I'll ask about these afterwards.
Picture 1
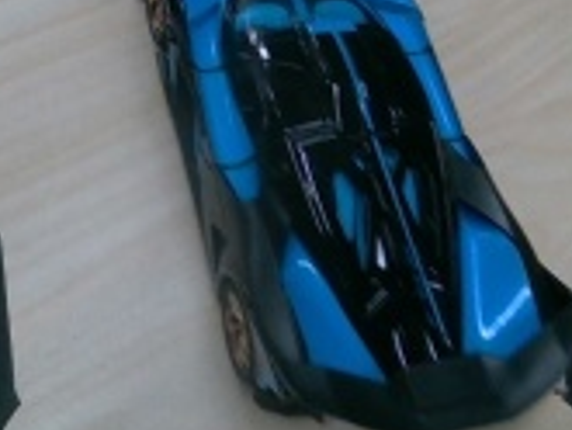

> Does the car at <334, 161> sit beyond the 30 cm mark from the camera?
Nope.
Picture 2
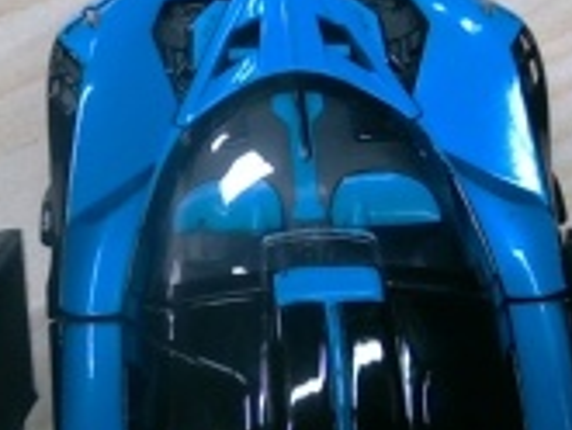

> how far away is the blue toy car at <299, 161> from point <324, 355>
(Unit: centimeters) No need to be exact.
About 2 cm.
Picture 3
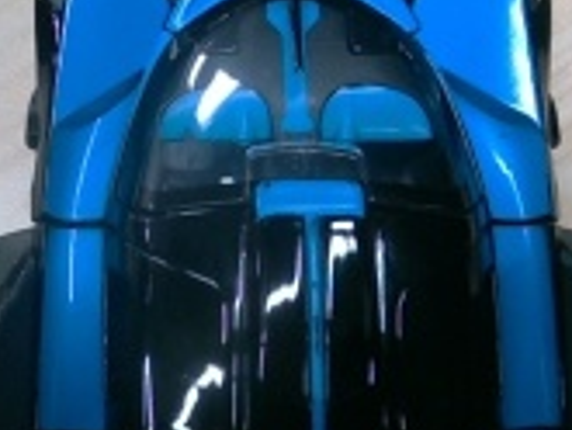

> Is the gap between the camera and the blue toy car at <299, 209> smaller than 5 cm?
Nope.
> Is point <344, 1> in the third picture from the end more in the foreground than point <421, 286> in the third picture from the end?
Nope.
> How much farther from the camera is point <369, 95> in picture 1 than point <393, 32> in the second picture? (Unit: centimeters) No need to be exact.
8 cm.
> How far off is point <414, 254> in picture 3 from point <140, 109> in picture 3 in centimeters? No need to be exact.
About 3 cm.
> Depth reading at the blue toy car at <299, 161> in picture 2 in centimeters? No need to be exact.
About 8 cm.
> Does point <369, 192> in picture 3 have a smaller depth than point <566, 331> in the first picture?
Yep.
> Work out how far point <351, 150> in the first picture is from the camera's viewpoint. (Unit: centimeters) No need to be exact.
About 16 cm.
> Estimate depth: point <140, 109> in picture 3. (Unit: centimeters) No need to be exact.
About 8 cm.
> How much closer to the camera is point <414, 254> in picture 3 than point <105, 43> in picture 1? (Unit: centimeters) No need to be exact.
12 cm.
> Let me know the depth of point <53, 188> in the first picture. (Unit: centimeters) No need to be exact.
About 17 cm.
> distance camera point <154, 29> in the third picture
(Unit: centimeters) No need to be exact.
About 9 cm.
